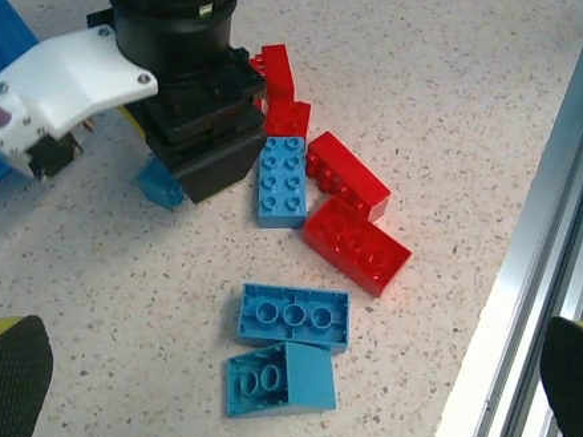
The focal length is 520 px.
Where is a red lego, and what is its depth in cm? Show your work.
Location: (348, 241)
Endpoints: (314, 215), (394, 275)
Span in the image = √((394 - 314)² + (275 - 215)²) = 100 px
Real span ≈ 6.2 cm
Depth = focal length · real span / span in the image = 520 · 6.2 / 100 = 32.2 cm
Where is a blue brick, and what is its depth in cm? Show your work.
Location: (286, 377)
Endpoints: (227, 382), (334, 376)
Span in the image = √((334 - 227)² + (382 - 376)²) = 107 px
Real span ≈ 6.2 cm
Depth = focal length · real span / span in the image = 520 · 6.2 / 107 = 30.1 cm
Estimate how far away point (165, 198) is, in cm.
34.8
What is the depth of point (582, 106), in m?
0.422
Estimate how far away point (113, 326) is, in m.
0.318
